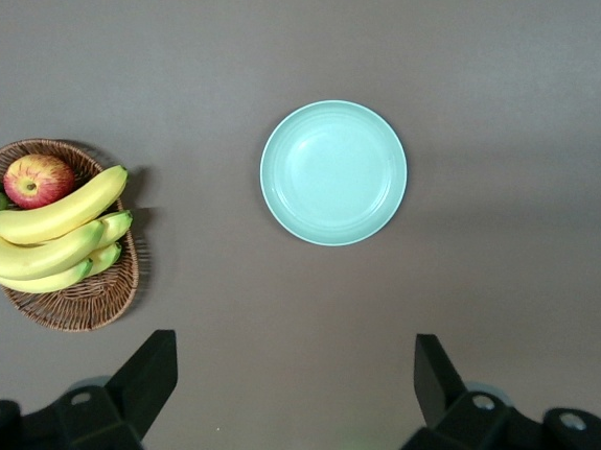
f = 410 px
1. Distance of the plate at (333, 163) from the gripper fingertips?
About 0.422 meters.
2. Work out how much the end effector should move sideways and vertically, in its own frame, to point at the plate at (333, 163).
Right: 0.026 meters, up: 0.083 meters.
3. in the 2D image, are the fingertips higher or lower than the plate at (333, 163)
Lower.
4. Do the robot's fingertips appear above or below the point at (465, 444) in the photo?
Above.
